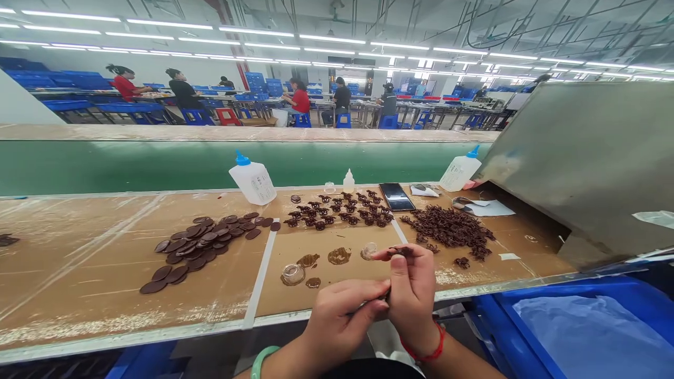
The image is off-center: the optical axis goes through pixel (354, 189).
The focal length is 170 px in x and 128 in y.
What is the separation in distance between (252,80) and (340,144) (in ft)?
22.203

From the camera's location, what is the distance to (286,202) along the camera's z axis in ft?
1.649

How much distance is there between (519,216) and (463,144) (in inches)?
34.66

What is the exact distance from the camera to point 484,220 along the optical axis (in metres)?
0.474

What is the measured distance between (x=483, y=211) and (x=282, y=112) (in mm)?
3892

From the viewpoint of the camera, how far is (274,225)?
0.419m

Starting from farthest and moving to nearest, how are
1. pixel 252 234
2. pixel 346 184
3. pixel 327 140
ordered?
pixel 327 140 > pixel 346 184 > pixel 252 234

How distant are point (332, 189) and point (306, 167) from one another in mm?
284

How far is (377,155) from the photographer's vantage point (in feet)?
2.938

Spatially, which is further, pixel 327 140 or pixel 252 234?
pixel 327 140

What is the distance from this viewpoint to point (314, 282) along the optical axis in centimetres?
30.2

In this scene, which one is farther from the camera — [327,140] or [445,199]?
[327,140]

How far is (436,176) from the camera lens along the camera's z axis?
2.378 ft

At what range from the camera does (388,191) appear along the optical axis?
1.838ft

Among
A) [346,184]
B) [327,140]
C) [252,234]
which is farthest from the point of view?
[327,140]

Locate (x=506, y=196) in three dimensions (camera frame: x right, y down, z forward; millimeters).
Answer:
(547, 33, 600)

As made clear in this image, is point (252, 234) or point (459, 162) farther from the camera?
point (459, 162)

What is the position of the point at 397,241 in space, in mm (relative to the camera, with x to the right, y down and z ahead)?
(102, 161, 390)

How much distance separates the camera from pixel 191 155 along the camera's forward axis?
0.901 meters

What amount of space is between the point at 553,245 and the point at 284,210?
70.6 cm

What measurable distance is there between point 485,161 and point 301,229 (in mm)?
647

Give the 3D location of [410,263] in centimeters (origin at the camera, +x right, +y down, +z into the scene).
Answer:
(7.2, 12.6, 21.4)

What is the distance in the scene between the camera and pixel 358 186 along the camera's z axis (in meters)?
0.591
